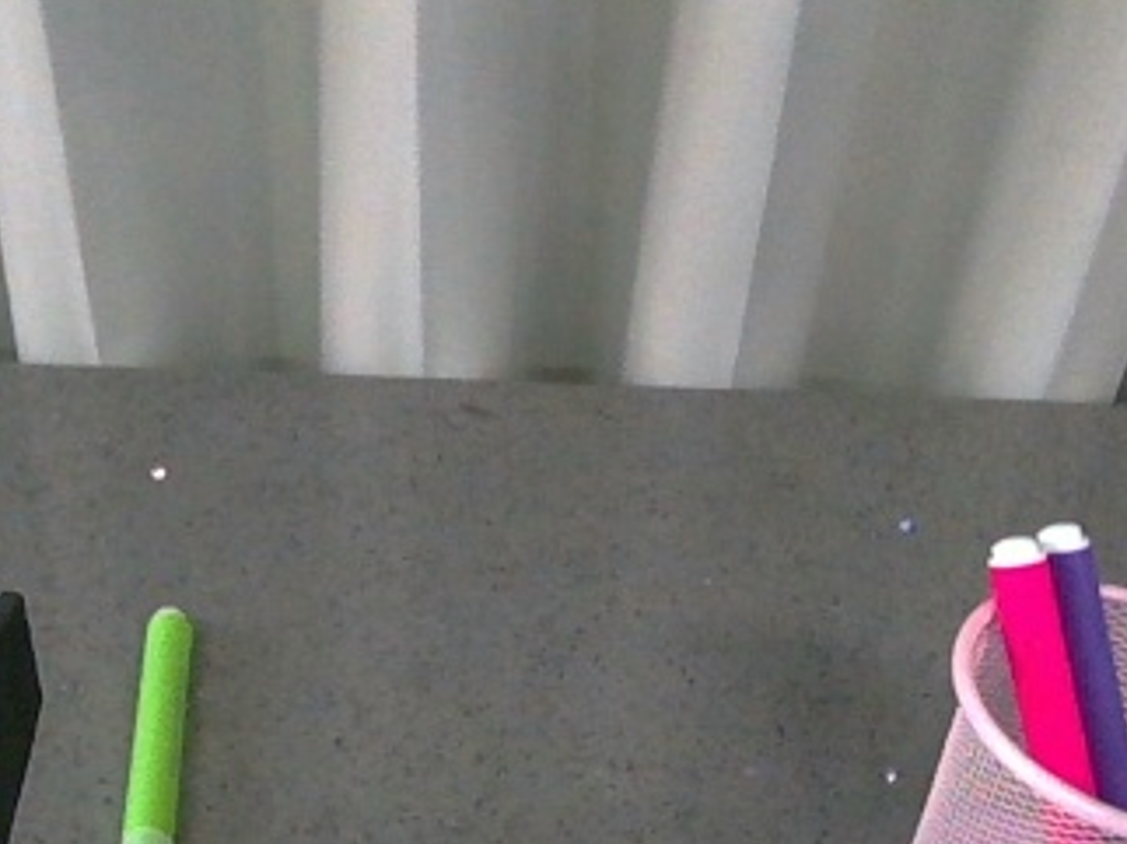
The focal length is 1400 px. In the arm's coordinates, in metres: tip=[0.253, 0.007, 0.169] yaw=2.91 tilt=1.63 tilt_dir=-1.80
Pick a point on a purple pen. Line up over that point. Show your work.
Purple pen: pixel (1069, 551)
Where the gripper would land: below the image
Offset right in the image ≈ 0.159 m
Offset up in the image ≈ 0.232 m
Image right, in the arm's axes = (cos(yaw), sin(yaw)) = (cos(2.91), sin(2.91)) = (-0.973, 0.230)
Image up, in the arm's axes = (-sin(yaw), cos(yaw)) = (-0.230, -0.973)
Move = offset right * image right + offset up * image up = 0.159 * (-0.973, 0.230) + 0.232 * (-0.230, -0.973) = (-0.208, -0.189) m
New position = tip + move = (0.253, 0.007) + (-0.208, -0.189) = (0.045, -0.182) m
Distance to move = sqrt((-0.208)^2 + (-0.189)^2) = 0.281 m
Lined up to begin with (within 0.02 m)? 0.281 >= 0.02, so no
